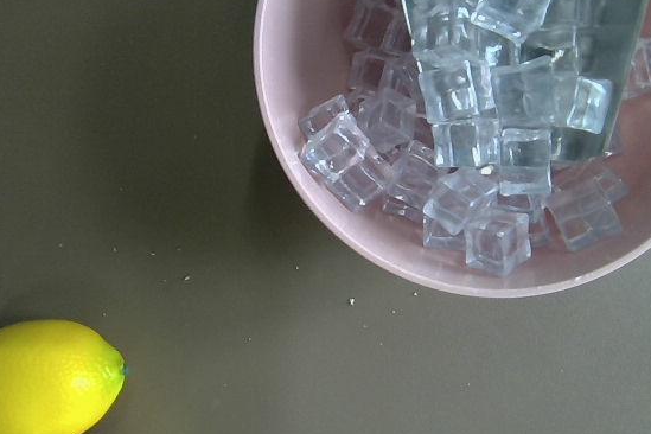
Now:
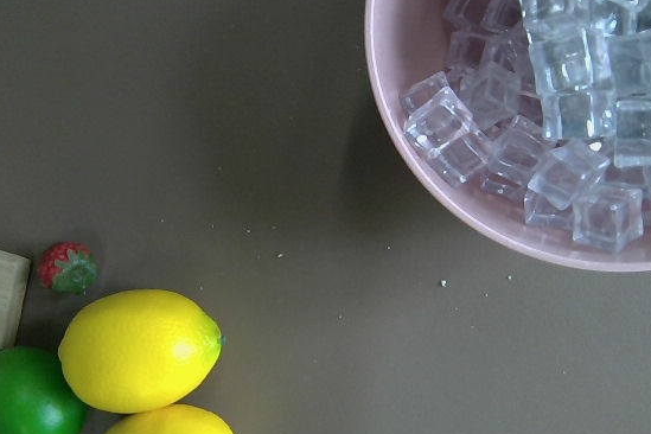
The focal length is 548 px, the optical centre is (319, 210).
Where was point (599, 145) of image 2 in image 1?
[489, 169]
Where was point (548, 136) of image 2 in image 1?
[439, 163]
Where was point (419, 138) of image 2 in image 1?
[318, 163]
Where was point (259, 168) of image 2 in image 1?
[162, 189]
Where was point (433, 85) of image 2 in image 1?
[330, 110]
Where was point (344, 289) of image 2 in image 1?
[253, 311]
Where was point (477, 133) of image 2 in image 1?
[375, 157]
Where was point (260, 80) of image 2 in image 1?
[162, 97]
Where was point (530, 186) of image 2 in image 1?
[425, 211]
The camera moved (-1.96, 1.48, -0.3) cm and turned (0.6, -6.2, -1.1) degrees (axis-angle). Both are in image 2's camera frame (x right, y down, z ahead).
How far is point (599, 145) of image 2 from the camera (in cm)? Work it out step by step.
In image 1: (489, 169)
Lens distortion: small
Corrected for the turn = (489, 169) rotated by (-0.6, 6.2, 1.1) degrees = (557, 177)
Disparity in x = 557 - 599 = -42 px
Pixels from centre = 557 - 319 = 238 px
Depth = (focal length * move right - pixels from centre * move ahead) / disparity = (548 * (-1.96) - 238 * (-0.3)) / (-42) = (-1074.08 - (-71.4)) / (-42) = -1002.68 / (-42) = 23.9 cm
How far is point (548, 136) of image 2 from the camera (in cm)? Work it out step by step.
In image 1: (439, 163)
Lens distortion: small
Corrected for the turn = (439, 163) rotated by (-0.6, 6.2, 1.1) degrees = (504, 170)
Disparity in x = 504 - 548 = -44 px
Pixels from centre = 504 - 319 = 185 px
Depth = (focal length * move right - pixels from centre * move ahead) / disparity = (548 * (-1.96) - 185 * (-0.3)) / (-44) = (-1074.08 - (-55.5)) / (-44) = -1018.58 / (-44) = 23.1 cm
